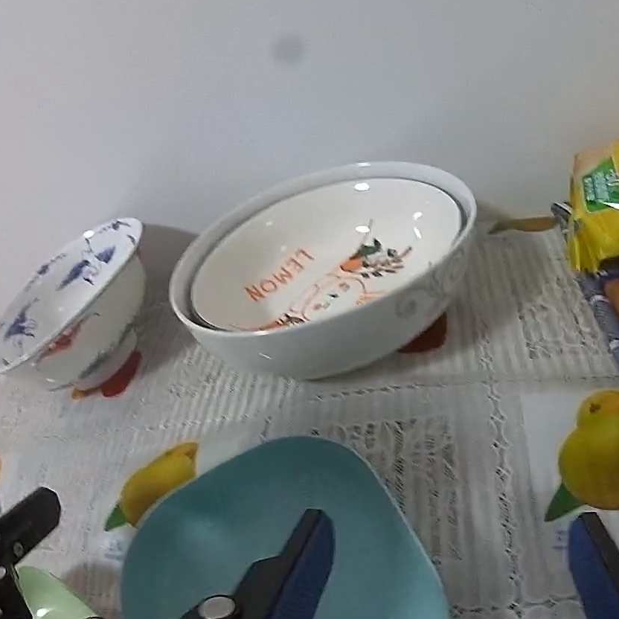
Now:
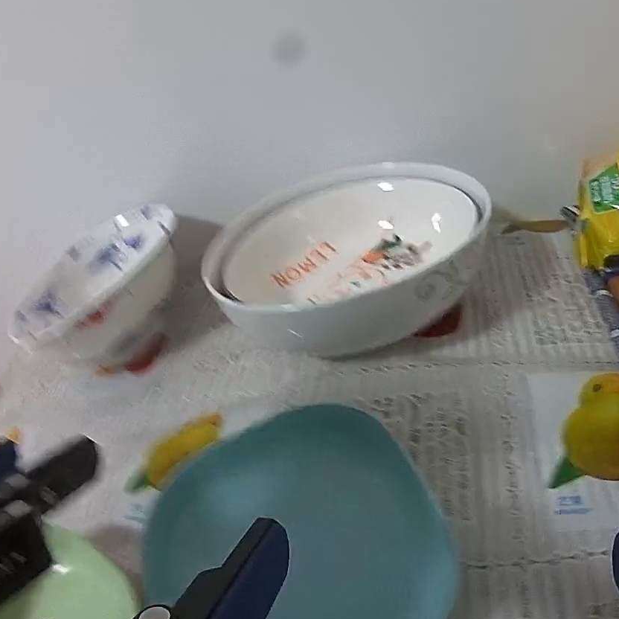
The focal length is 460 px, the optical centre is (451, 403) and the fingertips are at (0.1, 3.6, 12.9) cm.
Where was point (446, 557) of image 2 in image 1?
[437, 600]
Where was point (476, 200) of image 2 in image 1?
[460, 201]
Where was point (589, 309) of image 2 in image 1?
[584, 317]
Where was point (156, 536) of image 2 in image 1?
[134, 578]
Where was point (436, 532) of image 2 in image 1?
[424, 573]
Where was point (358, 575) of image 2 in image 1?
out of view
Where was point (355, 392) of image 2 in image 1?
[335, 418]
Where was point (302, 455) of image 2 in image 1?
[279, 491]
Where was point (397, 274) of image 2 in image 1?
[377, 284]
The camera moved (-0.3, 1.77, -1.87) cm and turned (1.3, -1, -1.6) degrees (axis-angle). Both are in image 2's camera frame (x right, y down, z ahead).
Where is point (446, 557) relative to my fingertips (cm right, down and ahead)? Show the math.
In image 1: (437, 600)
Lens distortion: too large to triangulate
Estimated depth ≈ 16.9 cm
Right of the camera ≈ -0.2 cm
Down from the camera ≈ 5.9 cm
From the fingertips = (right, down, depth) - fingertips = (-0.2, 5.9, 16.9) - (0.1, 3.6, 12.9) = (-0.3, 2.3, 4.0) cm
If I closed now, would that point be between the fingertips? no
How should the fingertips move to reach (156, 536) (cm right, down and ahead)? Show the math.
In image 1: (134, 578)
Lens distortion: too large to triangulate
Estimated depth ≈ 18.7 cm
Right of the camera ≈ -14.7 cm
Down from the camera ≈ 6.6 cm
From the fingertips = (right, down, depth) - fingertips = (-14.7, 6.6, 18.7) - (0.1, 3.6, 12.9) = (-14.8, 3.0, 5.8) cm
If I closed now, would that point be between the fingertips? no
